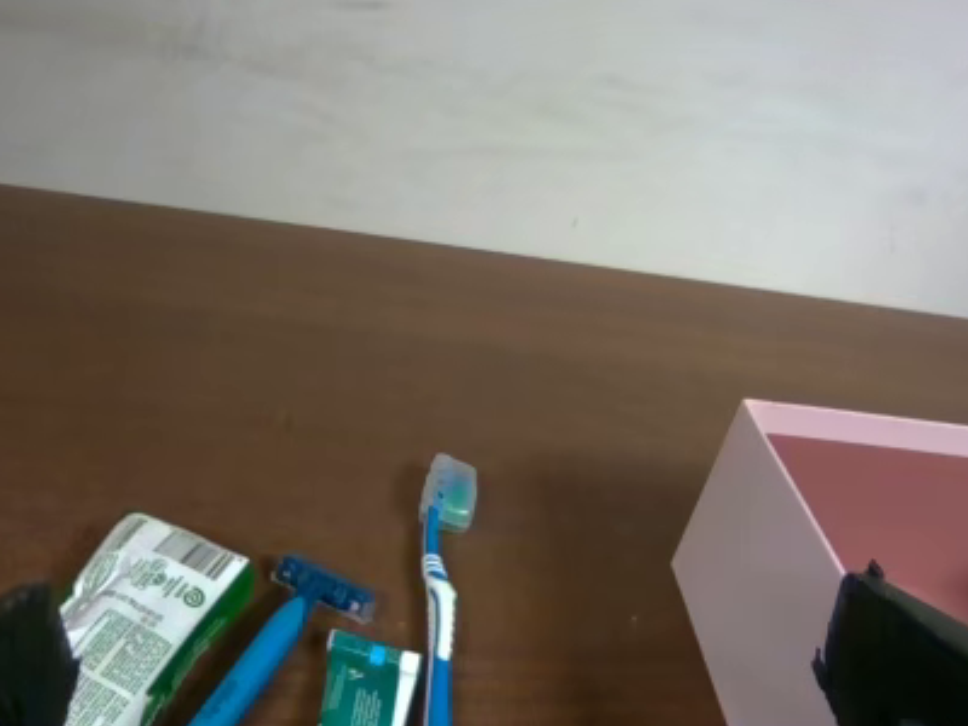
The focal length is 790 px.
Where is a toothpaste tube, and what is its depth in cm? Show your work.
Position in the image: (369, 688)
Endpoints: (324, 702), (406, 714)
Size in the image = √((406 - 324)² + (714 - 702)²) = 83 px
Actual size ≈ 2.7 cm
Distance from the camera = focal length · actual size / size in the image = 790 · 2.7 / 83 = 25.7 cm
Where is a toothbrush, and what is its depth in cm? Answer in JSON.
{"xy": [448, 494], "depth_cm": 35.4}
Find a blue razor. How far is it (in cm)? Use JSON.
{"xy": [320, 586], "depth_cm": 30.0}
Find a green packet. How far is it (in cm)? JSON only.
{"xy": [165, 584], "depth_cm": 26.2}
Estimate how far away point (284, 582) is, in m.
0.304
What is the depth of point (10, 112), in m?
0.573
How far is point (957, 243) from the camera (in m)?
0.645
